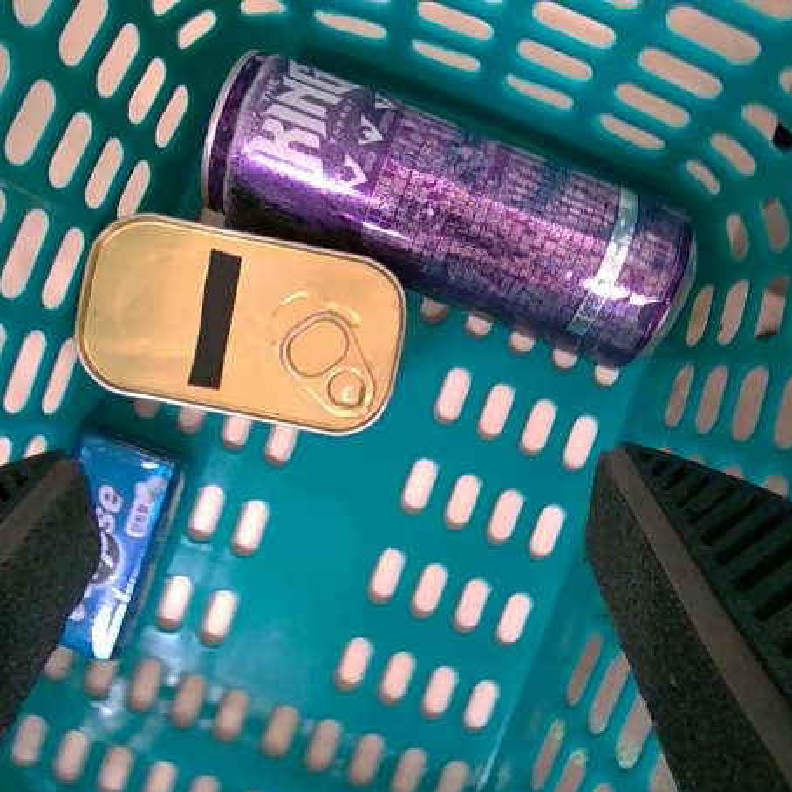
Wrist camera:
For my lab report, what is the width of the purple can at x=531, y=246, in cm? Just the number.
5.1
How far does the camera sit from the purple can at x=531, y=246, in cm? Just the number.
20.7
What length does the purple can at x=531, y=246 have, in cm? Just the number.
15.1
